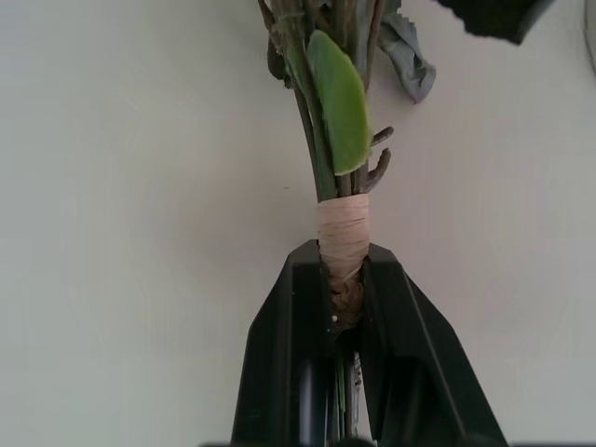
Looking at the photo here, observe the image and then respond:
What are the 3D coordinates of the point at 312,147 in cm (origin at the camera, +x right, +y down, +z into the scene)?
(0.3, -1.7, 7.9)

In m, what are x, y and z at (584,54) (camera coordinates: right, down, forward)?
(0.097, -0.059, 0.122)

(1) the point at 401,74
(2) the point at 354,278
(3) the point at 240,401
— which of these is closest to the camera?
(3) the point at 240,401

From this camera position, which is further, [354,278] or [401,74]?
[401,74]

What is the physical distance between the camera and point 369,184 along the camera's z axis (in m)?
0.085

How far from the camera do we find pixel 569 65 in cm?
12.4

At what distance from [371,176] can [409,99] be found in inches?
1.81

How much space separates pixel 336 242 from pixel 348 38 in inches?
1.66

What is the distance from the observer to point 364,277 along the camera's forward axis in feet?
0.254

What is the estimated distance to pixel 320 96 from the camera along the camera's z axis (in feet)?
0.245

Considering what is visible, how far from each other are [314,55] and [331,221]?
0.111 feet

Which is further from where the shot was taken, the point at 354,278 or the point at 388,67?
the point at 388,67

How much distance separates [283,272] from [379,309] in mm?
21

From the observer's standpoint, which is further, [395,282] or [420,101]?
[420,101]

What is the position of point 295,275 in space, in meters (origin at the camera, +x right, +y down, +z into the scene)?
(-0.001, 0.010, 0.076)

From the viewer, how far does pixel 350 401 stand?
7.9 centimetres

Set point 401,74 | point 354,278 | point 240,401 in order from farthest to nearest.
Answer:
point 401,74 > point 354,278 > point 240,401

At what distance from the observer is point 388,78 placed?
118 mm

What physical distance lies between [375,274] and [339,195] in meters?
0.018

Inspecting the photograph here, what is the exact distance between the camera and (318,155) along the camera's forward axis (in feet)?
0.255

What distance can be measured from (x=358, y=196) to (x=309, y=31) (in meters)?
0.036

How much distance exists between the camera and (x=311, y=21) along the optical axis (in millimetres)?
74

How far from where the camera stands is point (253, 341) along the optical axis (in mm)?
65
